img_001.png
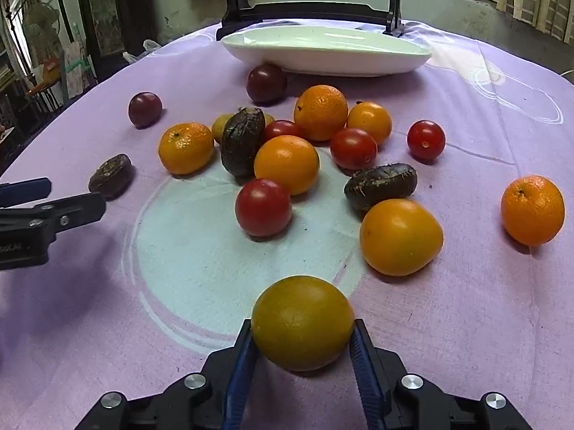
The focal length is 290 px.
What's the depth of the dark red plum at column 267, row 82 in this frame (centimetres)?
Roughly 22.8 cm.
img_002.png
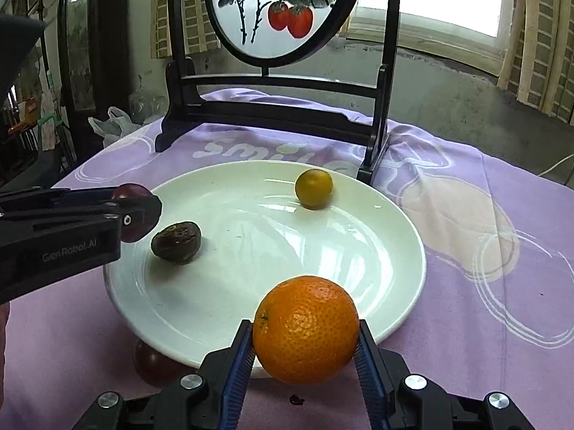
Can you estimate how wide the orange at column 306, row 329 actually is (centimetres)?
Looks like 4.0 cm.
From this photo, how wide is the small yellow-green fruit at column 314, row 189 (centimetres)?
It measures about 3.8 cm.
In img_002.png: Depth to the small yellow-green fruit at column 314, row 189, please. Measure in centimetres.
It's 27.6 cm away.
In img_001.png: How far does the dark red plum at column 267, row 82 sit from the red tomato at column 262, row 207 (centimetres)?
15.9 cm or so.
